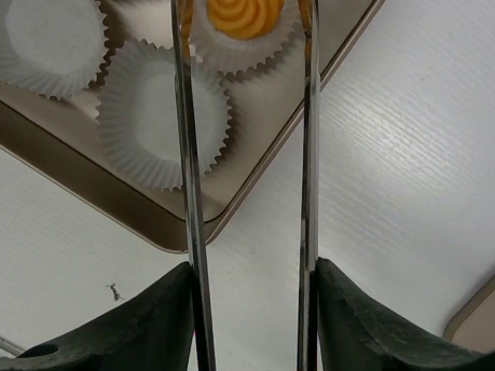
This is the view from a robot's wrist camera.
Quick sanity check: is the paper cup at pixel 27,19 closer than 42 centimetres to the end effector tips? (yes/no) yes
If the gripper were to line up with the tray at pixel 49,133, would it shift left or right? left
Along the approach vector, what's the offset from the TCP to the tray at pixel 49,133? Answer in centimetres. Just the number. 11.2
